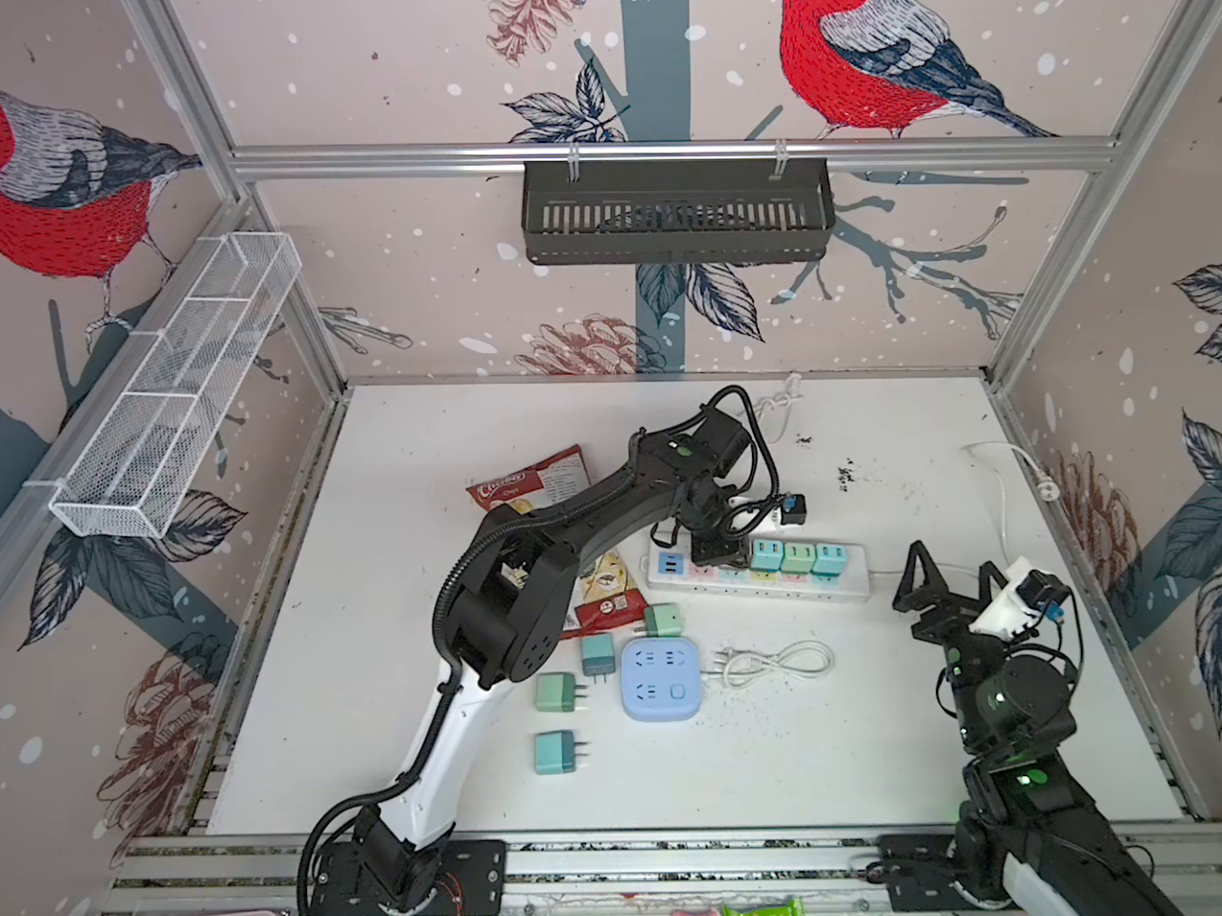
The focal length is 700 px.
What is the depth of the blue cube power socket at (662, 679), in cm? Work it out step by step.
Edge pixels: (620, 679), (703, 679)
Actual size ~ 10.6 cm
Apparent size = 703 - 620 = 83 px
Distance = focal length * actual size / apparent size = 700 * 10.6 / 83 = 89.4 cm
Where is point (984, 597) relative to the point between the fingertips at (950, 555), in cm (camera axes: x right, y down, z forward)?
4.2, 4.8, 0.5
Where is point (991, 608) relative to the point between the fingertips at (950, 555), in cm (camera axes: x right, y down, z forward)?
-0.5, 3.5, -10.1
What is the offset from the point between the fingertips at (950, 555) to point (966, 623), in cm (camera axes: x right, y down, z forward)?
-2.5, 5.3, -9.1
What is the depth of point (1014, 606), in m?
0.676
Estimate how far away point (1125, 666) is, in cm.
95.3
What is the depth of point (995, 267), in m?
1.093
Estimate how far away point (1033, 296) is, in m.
1.135
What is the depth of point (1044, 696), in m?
0.600
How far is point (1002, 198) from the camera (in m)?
1.021
